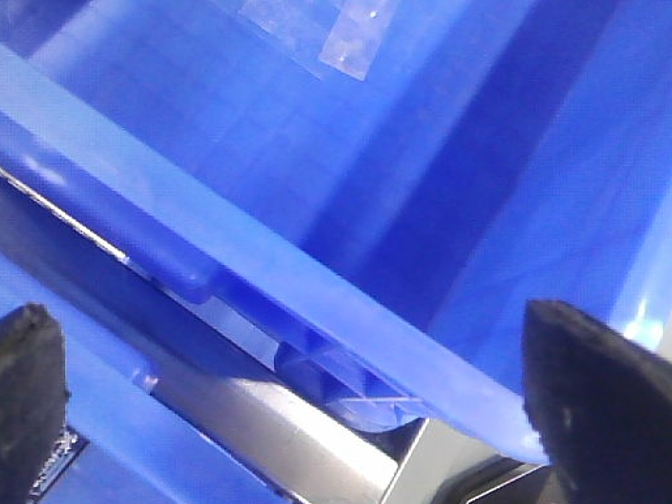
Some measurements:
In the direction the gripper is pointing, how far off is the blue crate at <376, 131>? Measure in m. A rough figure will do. 0.26 meters
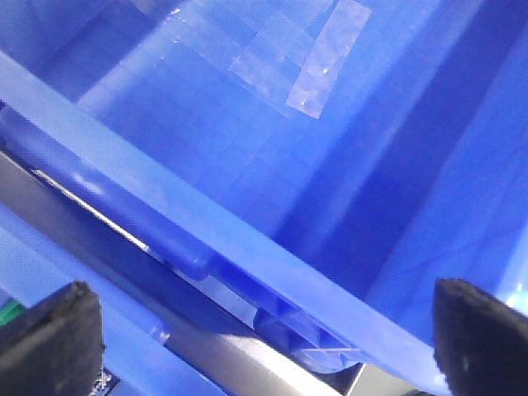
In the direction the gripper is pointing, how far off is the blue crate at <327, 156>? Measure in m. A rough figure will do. 0.26 meters
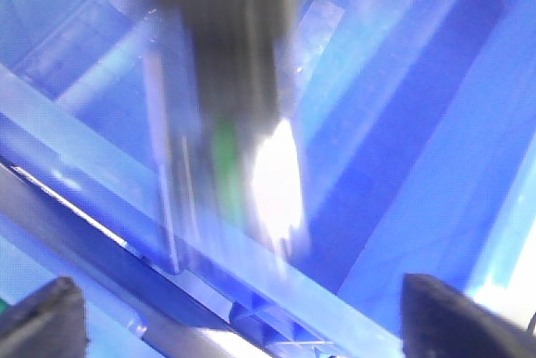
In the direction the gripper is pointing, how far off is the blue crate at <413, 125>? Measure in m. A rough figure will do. 0.30 meters
